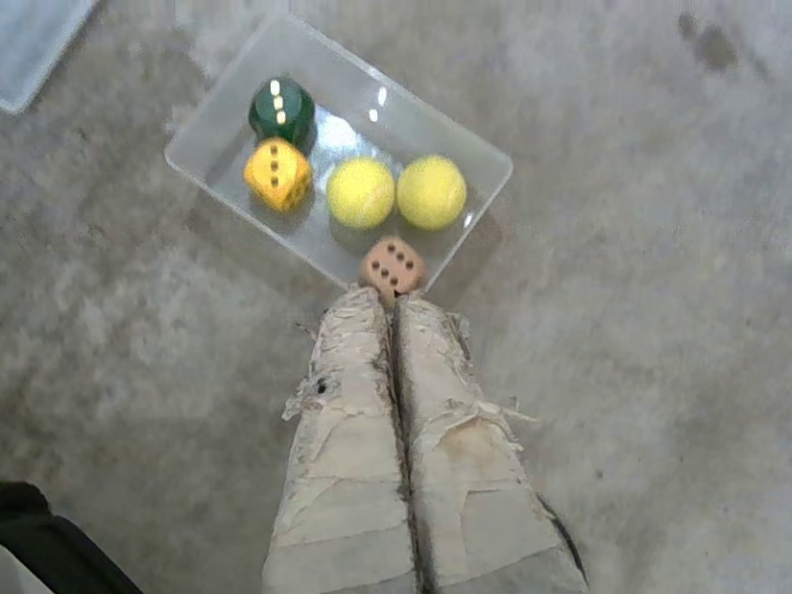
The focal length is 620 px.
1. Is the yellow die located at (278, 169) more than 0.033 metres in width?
Yes
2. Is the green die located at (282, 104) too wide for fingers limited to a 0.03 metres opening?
Yes
